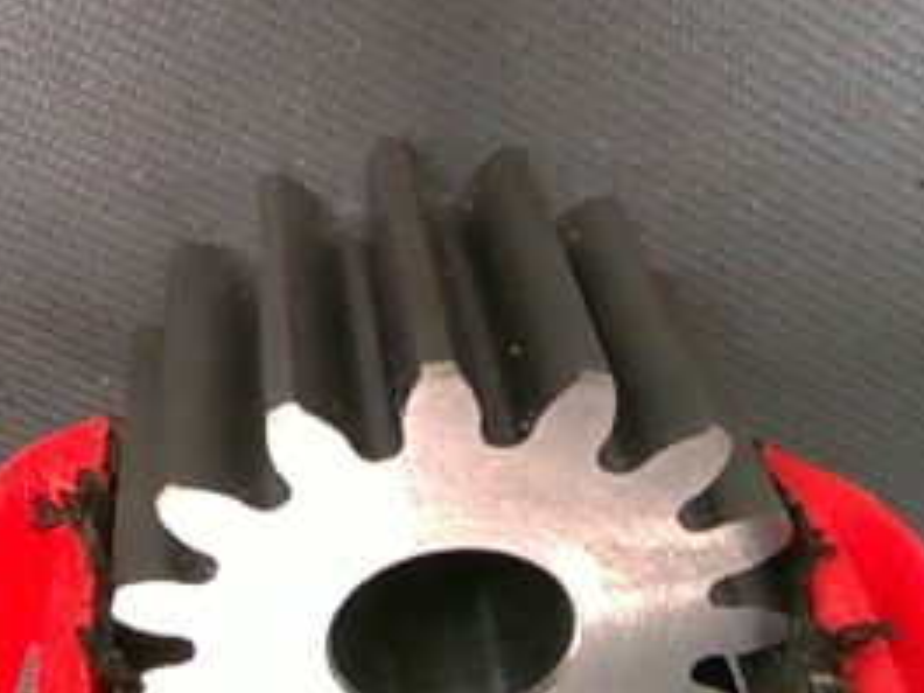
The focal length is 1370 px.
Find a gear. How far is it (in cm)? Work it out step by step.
Position in the image: (474, 519)
Endpoints: (139, 652), (689, 361)
Span in the image = √((689 - 139)² + (652 - 361)²) = 622 px
True span ≈ 3.6 cm
Distance from the camera = focal length · true span / span in the image = 1370 · 3.6 / 622 = 7.9 cm
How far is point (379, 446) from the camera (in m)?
0.072
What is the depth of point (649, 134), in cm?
9.2
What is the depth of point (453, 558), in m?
0.087
